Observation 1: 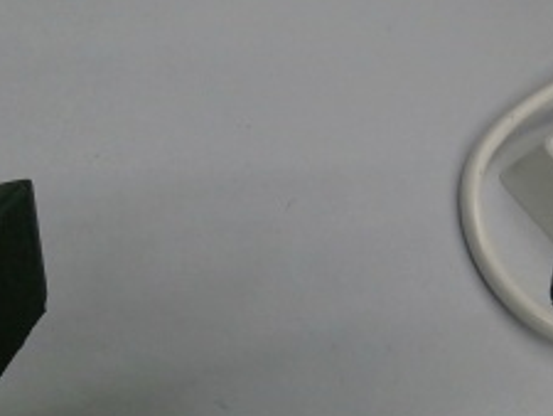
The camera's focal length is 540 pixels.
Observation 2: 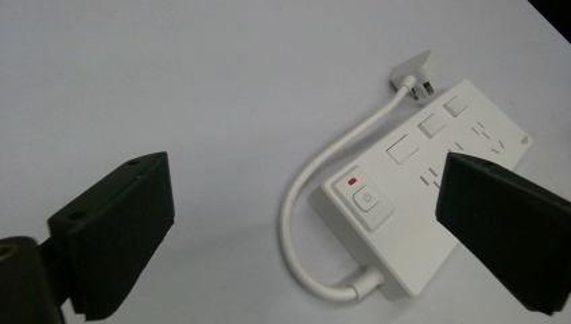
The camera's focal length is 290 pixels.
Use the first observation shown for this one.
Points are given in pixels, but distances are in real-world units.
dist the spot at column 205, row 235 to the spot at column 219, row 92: 56mm
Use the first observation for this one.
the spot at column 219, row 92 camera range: 186mm
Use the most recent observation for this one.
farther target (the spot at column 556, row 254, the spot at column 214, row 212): the spot at column 214, row 212
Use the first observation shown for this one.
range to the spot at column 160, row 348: 139mm
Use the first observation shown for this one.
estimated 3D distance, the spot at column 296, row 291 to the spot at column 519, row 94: 146mm
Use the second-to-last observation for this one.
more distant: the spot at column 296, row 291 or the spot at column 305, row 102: the spot at column 305, row 102
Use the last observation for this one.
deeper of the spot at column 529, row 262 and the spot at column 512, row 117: the spot at column 512, row 117
